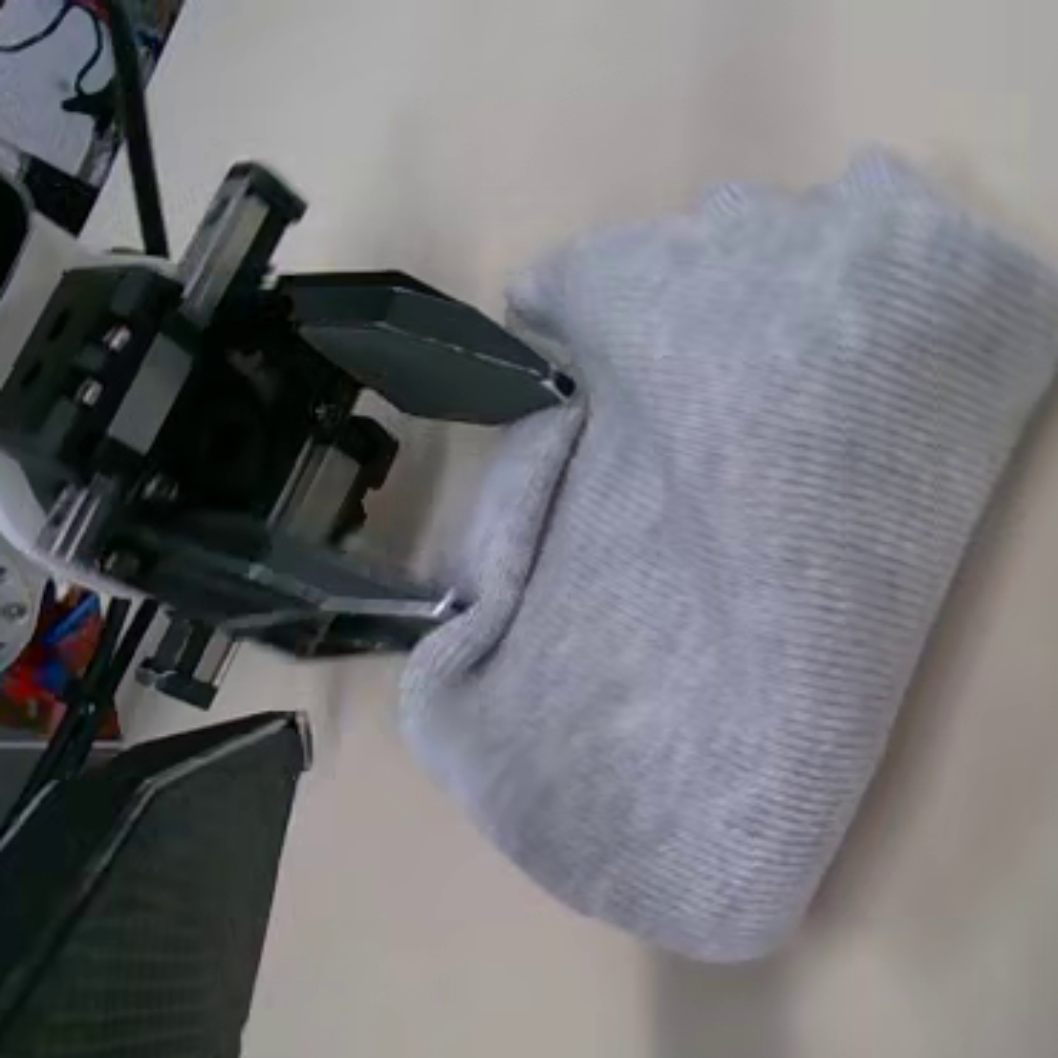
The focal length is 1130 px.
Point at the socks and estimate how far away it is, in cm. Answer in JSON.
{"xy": [749, 549], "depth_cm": 13.0}
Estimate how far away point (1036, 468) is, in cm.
13.1
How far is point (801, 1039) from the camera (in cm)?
13.6
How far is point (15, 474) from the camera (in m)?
0.210
